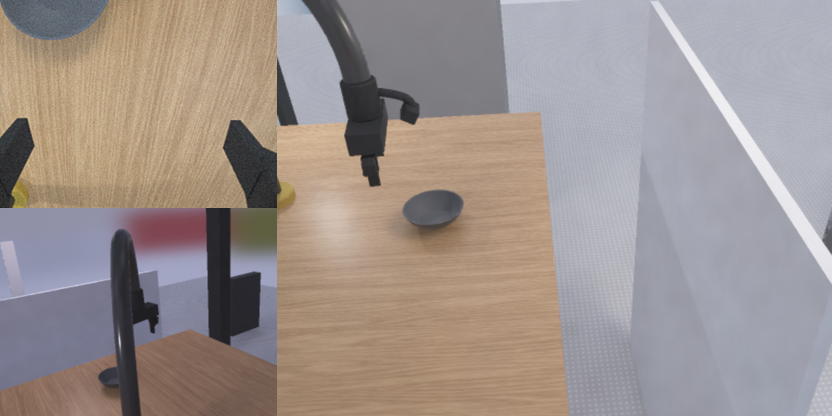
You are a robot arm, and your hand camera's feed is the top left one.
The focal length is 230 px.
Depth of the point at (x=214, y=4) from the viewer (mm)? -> About 242 mm.
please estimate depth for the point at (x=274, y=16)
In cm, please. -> About 25.0 cm.
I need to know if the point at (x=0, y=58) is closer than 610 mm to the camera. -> Yes.
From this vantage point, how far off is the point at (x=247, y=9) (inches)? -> About 9.7 in.
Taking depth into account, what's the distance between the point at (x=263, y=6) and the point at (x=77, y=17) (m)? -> About 0.227 m.
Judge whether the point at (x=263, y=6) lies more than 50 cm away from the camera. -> No.
